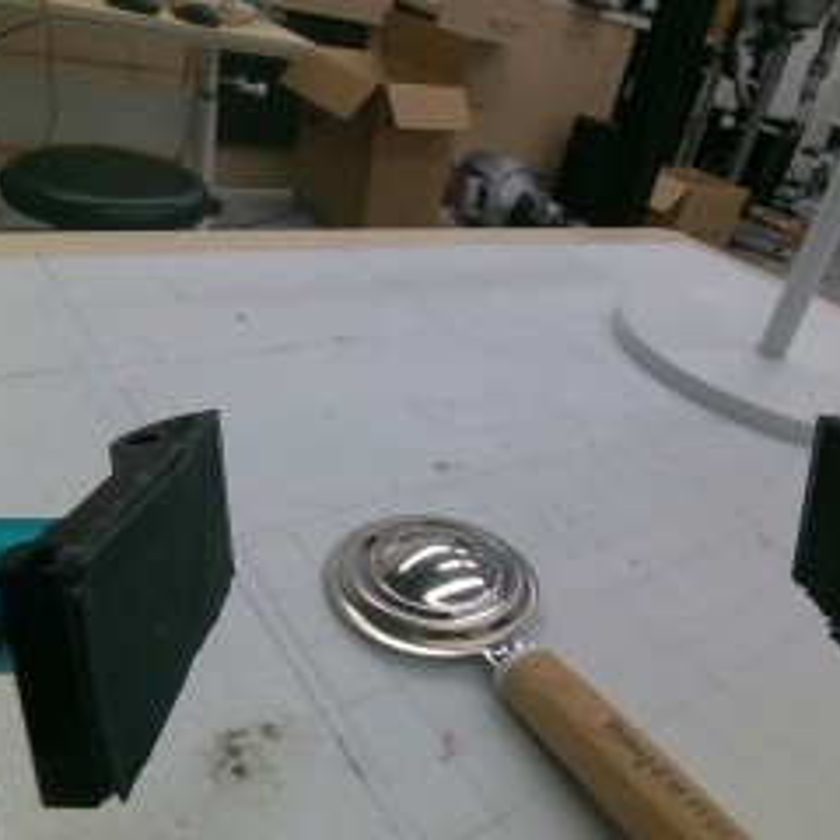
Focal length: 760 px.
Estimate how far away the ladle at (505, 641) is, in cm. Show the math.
Real size: about 13.6 cm
Edge pixels: (356, 529), (695, 784)
Size in pixels = sqrt((695 - 356)^2 + (784 - 529)^2) = 424 px
Distance = focal length * real size / size in pixels = 760 * 13.6 / 424 = 24.4 cm
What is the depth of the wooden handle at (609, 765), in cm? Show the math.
Real size: about 2.0 cm
Edge pixels: (588, 786), (643, 732)
Size in pixels = sqrt((643 - 588)^2 + (786 - 732)^2) = 77 px
Distance = focal length * real size / size in pixels = 760 * 2.0 / 77 = 19.7 cm
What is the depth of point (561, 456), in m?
0.360
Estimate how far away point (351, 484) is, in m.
0.307
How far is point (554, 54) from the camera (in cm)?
321.1
